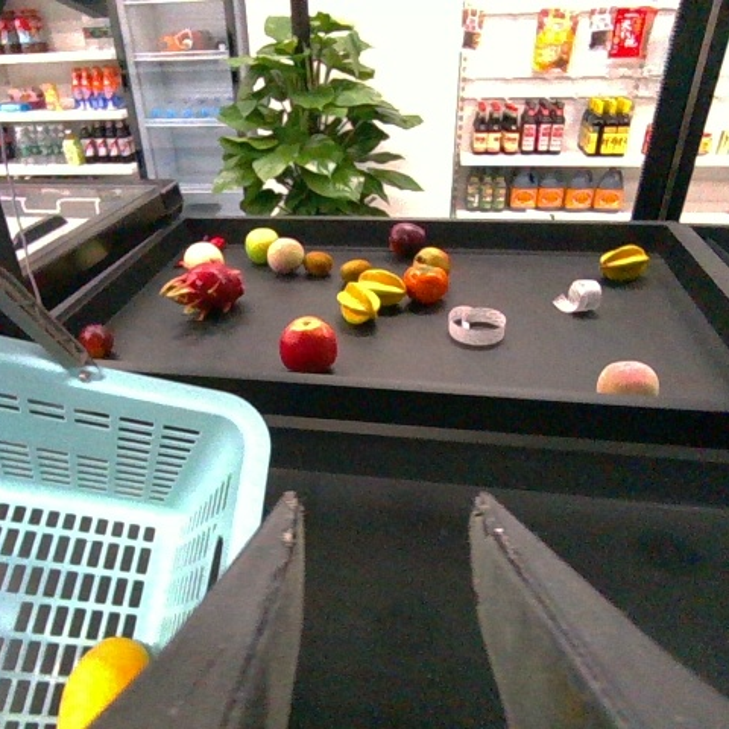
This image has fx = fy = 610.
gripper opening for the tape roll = 3.9 inches
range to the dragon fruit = 44.9 inches
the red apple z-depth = 38.1 inches
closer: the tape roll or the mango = the mango
